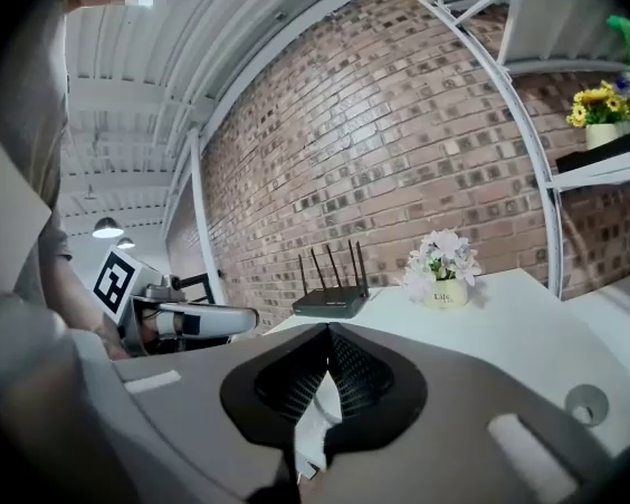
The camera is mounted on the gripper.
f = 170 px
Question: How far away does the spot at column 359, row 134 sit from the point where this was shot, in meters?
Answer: Along the camera's viewing axis, the spot at column 359, row 134 is 0.590 m out.

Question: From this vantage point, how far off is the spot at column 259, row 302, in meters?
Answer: The spot at column 259, row 302 has a depth from the camera of 1.302 m.

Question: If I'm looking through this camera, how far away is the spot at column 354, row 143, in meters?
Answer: The spot at column 354, row 143 sits 0.610 m from the camera.

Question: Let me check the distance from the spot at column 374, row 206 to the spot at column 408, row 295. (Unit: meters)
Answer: A string stretched from the spot at column 374, row 206 to the spot at column 408, row 295 would measure 0.355 m.

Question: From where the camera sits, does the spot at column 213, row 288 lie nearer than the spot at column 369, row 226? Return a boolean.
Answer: false

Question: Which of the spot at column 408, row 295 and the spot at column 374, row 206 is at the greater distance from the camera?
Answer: Between the spot at column 408, row 295 and the spot at column 374, row 206, the one lying at greater depth is the spot at column 374, row 206.

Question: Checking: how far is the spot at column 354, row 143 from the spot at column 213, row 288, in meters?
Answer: The straight-line distance between the spot at column 354, row 143 and the spot at column 213, row 288 is 1.609 m.

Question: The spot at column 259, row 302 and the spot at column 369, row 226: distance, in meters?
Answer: The segment joining the spot at column 259, row 302 and the spot at column 369, row 226 has a length of 1.050 m.

